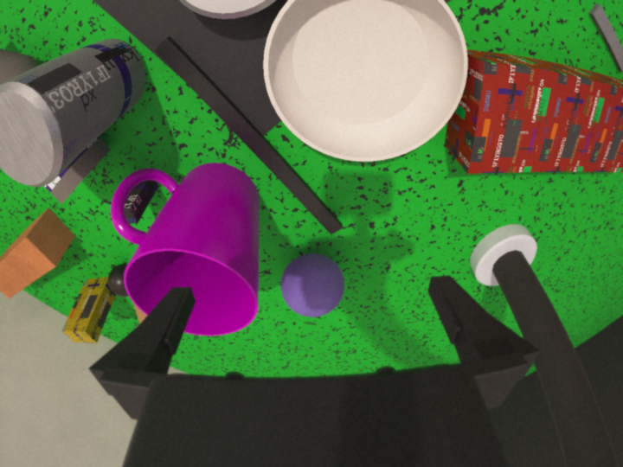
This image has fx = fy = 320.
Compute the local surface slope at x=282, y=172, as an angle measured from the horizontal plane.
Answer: 0°.
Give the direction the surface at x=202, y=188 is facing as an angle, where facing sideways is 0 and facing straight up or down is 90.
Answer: 5°.
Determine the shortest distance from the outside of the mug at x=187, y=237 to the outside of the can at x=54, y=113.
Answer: 3.8 cm.
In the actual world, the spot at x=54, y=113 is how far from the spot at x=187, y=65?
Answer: 11.5 cm.
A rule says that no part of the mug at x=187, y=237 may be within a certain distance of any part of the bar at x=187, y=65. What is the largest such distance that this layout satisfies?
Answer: 2.3 cm.
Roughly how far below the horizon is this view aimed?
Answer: 49°.
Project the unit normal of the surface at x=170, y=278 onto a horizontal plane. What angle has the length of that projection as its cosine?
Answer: 4°.
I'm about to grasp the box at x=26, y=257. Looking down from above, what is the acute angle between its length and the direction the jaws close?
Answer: 22°.
